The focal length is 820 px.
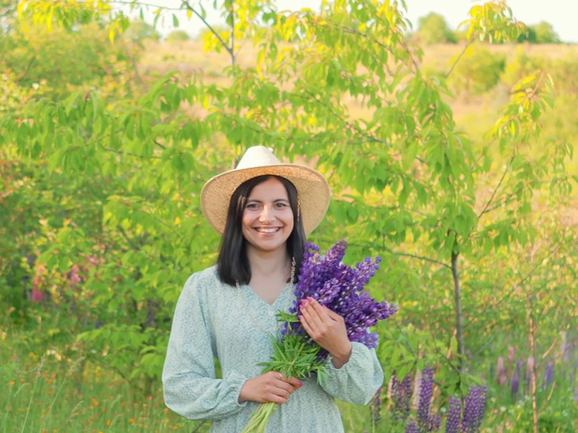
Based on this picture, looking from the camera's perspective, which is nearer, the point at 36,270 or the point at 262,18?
the point at 262,18

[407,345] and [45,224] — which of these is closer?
[407,345]

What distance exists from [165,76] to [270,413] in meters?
2.35

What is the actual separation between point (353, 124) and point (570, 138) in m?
17.2

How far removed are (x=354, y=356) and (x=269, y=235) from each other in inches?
16.9

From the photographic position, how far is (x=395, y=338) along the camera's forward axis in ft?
14.5

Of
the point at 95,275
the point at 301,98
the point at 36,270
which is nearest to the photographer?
the point at 301,98

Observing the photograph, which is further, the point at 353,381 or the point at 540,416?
the point at 540,416

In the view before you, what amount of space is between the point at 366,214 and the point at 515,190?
961 millimetres

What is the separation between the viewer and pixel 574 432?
5.59m

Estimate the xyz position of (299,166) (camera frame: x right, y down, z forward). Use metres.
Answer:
(0.03, -0.15, 2.51)

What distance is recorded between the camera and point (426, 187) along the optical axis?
4450 mm

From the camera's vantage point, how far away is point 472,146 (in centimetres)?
437

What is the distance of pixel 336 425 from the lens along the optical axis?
7.95 feet

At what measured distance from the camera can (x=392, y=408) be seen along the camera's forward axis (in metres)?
4.87

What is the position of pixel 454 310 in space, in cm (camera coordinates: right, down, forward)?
(133, 75, 668)

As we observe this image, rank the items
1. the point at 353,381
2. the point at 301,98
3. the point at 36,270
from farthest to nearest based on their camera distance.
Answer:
the point at 36,270 → the point at 301,98 → the point at 353,381

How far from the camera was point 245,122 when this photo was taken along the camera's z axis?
405 cm

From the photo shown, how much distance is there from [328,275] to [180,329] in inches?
18.6

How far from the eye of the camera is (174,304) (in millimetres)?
5576

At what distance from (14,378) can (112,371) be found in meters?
1.51

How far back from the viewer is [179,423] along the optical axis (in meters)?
5.01

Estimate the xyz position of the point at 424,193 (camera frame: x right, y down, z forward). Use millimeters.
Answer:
(675, -117, 4153)
